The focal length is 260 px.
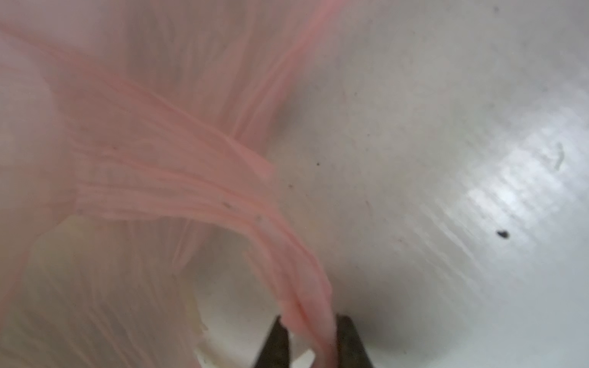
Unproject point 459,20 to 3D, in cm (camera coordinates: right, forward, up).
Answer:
(4.0, 5.9, 3.7)

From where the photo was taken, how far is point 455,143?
66mm

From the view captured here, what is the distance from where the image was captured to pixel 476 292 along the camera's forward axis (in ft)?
0.24

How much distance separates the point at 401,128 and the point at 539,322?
0.07m

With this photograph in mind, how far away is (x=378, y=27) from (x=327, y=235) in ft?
0.20

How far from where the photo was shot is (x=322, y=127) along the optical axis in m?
0.08

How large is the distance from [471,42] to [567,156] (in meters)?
0.04

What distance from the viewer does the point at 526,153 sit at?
0.06m

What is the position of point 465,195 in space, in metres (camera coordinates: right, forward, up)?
(0.049, 0.069, -0.003)

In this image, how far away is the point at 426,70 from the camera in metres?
0.06

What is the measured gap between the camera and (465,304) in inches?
3.02

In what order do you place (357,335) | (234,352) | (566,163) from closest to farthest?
(566,163) < (357,335) < (234,352)

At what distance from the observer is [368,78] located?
0.231 feet

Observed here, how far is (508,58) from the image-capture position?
57mm

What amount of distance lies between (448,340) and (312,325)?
0.152 ft

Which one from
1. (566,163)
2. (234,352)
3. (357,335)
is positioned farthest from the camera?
(234,352)

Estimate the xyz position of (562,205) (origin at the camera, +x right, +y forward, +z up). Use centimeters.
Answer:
(6.9, 6.0, -0.5)

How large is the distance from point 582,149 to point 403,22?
5.2 cm

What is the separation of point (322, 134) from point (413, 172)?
0.03 m

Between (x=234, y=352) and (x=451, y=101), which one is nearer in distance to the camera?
(x=451, y=101)

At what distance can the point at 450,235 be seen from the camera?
7.3 cm

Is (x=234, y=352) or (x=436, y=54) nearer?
(x=436, y=54)
